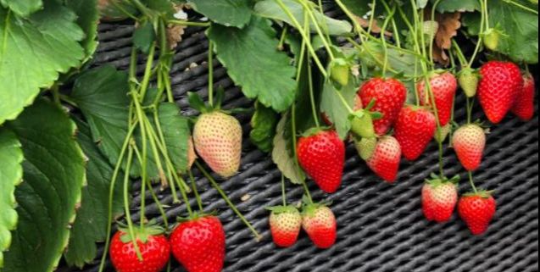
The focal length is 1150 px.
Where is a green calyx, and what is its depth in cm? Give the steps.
Location: (141, 232)
Opposite edges: (120, 235), (164, 230)
Size in pixels = √((164 - 120)² + (235 - 230)²) = 44 px
Physical size ≈ 2.9 cm
Depth = focal length · physical size / size in pixels = 1150 · 2.9 / 44 = 75.8 cm
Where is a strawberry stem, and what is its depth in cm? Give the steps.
Location: (227, 200)
Opposite edges: (195, 161), (260, 239)
Size in pixels = √((260 - 195)² + (239 - 161)²) = 102 px
Physical size ≈ 7.0 cm
Depth = focal length · physical size / size in pixels = 1150 · 7.0 / 102 = 78.9 cm
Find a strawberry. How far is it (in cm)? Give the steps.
Location: (219, 141)
Opposite edges: (209, 113), (230, 176)
Size in pixels = √((230 - 209)² + (176 - 113)²) = 66 px
Physical size ≈ 4.4 cm
Depth = focal length · physical size / size in pixels = 1150 · 4.4 / 66 = 76.7 cm
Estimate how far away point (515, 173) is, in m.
0.949
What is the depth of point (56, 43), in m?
0.684
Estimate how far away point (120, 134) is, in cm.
74.6
